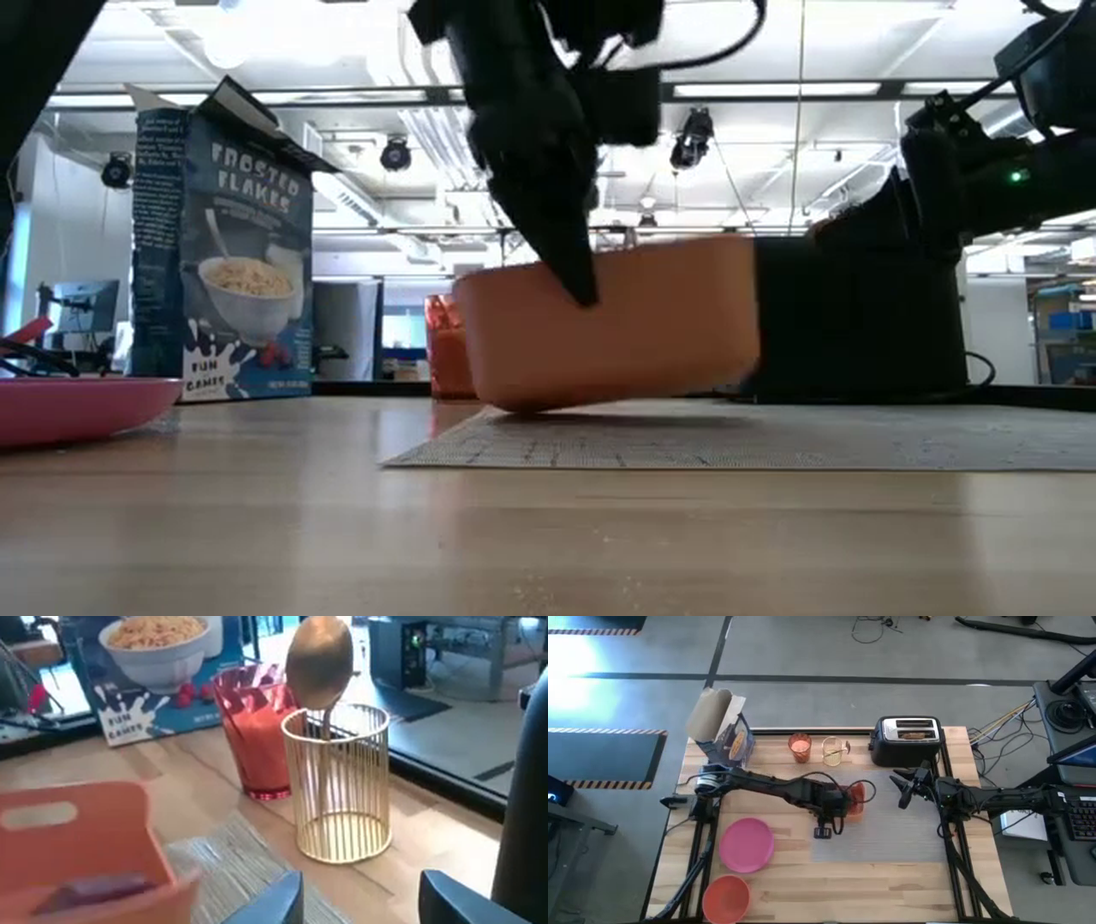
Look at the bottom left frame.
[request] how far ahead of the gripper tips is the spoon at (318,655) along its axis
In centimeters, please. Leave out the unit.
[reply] 21.2
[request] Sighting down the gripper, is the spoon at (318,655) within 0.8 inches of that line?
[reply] No.
